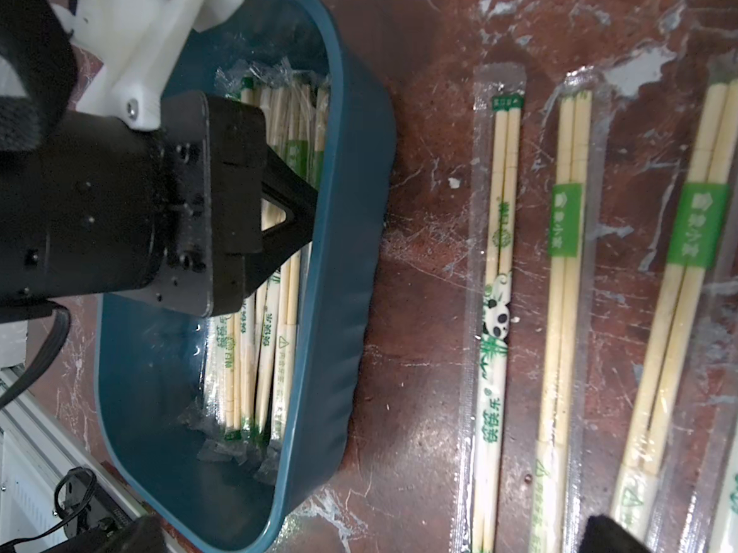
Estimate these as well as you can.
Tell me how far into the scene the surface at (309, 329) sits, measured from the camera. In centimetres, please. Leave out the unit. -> 16.5
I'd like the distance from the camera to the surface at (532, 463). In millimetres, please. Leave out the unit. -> 181
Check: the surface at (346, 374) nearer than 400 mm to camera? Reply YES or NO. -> YES.
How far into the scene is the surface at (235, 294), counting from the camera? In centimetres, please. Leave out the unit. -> 13.8
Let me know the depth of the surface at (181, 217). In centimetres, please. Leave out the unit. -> 13.9
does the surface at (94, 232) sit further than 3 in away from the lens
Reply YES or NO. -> YES.
